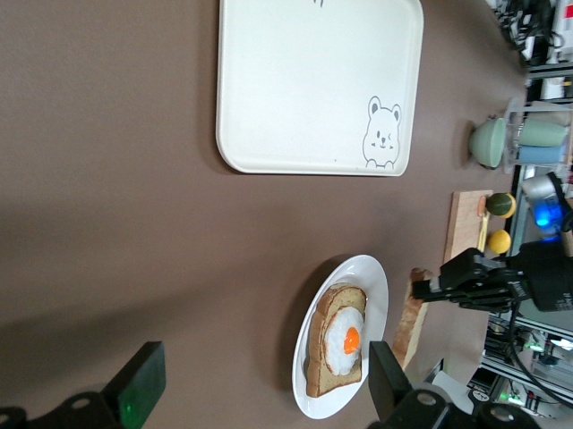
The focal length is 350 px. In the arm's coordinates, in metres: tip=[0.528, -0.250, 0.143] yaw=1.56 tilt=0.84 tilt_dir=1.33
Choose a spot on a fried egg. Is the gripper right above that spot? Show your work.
Fried egg: pixel (343, 334)
Where the gripper would land: (131, 269)
Error right in the image ≈ 0.237 m
Error up in the image ≈ -0.159 m
Image right, in the arm's axes = (cos(yaw), sin(yaw)) = (cos(1.56), sin(1.56)) = (0.011, 1.000)
Image up, in the arm's axes = (-sin(yaw), cos(yaw)) = (-1.000, 0.011)
Move = error right · image right + error up · image up = 0.237 · (0.011, 1.000) + (-0.159) · (-1.000, 0.011) = (0.162, 0.235) m
New position = tip + move = (0.528, -0.250) + (0.162, 0.235) = (0.690, -0.015) m
Distance to move = √(0.162² + 0.235²) = 0.285 m
Lined up (within 0.02 m)? 0.285 ≥ 0.02, so no
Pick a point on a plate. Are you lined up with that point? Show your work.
Plate: pixel (363, 272)
Where the gripper would land: (131, 269)
Error right in the image ≈ 0.301 m
Error up in the image ≈ -0.097 m
Image right, in the arm's axes = (cos(yaw), sin(yaw)) = (cos(1.56), sin(1.56)) = (0.011, 1.000)
Image up, in the arm's axes = (-sin(yaw), cos(yaw)) = (-1.000, 0.011)
Move = error right · image right + error up · image up = 0.301 · (0.011, 1.000) + (-0.097) · (-1.000, 0.011) = (0.100, 0.300) m
New position = tip + move = (0.528, -0.250) + (0.100, 0.300) = (0.628, 0.050) m
Distance to move = √(0.100² + 0.300²) = 0.316 m
Lined up (within 0.02 m)? 0.316 ≥ 0.02, so no
